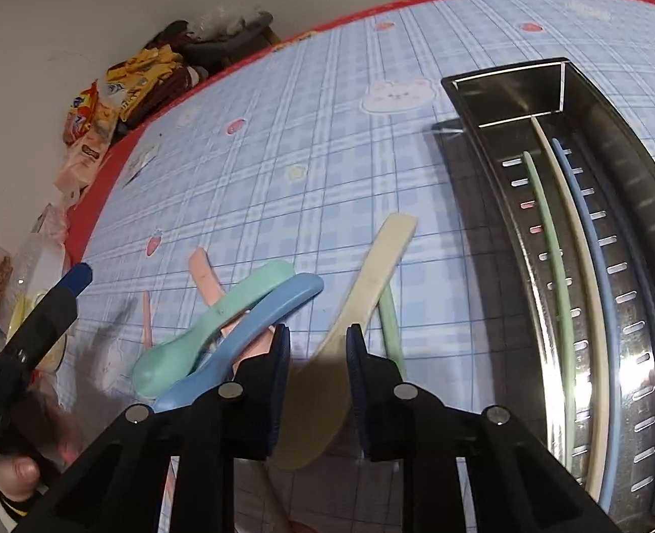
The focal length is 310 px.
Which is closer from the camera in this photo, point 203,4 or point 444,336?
point 444,336

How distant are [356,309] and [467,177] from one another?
0.342 ft

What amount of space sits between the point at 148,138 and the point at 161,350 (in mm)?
467

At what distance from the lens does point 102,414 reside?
0.220m

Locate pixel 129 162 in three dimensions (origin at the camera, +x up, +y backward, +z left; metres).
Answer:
(0.188, -0.465, 0.364)

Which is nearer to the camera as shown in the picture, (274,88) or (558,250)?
(558,250)

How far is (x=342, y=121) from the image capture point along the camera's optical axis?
0.239 m

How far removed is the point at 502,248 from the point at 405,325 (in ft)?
0.210

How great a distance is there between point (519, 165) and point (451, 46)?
170 millimetres

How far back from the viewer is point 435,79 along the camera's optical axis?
21.6 centimetres

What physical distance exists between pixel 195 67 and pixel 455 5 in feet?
2.542

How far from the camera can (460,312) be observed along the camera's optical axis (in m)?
0.140

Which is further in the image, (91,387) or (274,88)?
(274,88)

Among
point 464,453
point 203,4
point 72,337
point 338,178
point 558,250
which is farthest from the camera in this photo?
point 203,4

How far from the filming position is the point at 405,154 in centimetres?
19.5

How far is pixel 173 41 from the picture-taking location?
2.386 feet

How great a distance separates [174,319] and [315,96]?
244 mm

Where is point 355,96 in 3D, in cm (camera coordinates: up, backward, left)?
(15.2, -24.9, -2.6)

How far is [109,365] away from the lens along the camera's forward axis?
243 millimetres

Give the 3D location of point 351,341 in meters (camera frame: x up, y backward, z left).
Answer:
(-0.027, -0.111, -0.009)

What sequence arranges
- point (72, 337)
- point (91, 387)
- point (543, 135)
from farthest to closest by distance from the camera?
point (72, 337)
point (91, 387)
point (543, 135)

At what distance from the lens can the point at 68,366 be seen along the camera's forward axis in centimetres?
28.7

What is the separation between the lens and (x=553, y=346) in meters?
0.081
